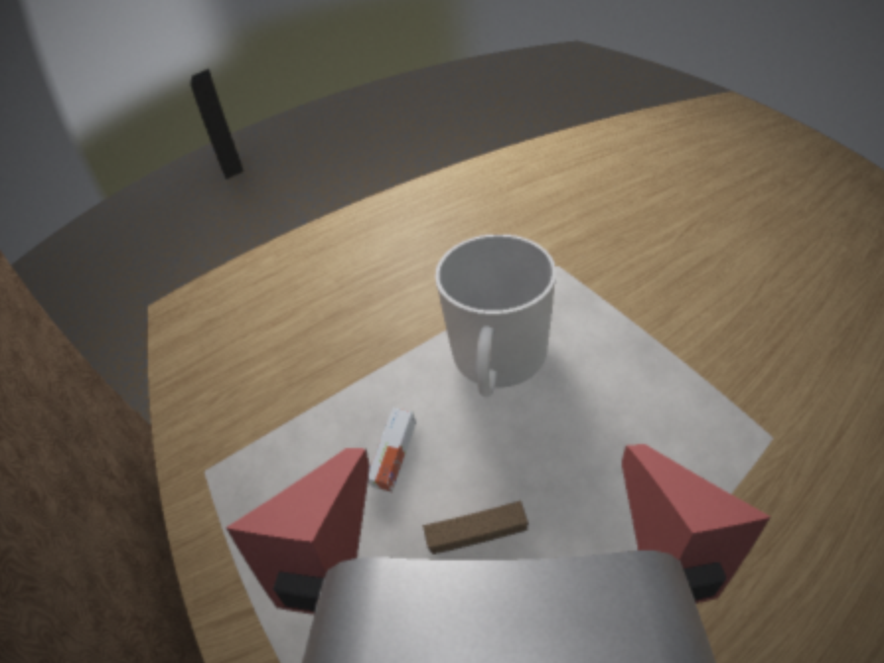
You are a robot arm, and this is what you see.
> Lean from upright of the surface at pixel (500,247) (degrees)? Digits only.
2
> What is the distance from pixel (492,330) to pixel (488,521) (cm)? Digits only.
14
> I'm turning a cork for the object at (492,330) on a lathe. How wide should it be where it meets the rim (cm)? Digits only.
9
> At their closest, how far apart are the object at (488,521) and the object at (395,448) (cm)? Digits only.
4
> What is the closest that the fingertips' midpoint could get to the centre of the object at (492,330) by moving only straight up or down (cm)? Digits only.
21
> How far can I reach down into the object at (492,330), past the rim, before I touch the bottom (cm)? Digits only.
10
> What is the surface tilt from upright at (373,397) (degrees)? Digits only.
90
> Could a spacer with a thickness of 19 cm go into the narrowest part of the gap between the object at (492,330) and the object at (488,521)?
nope
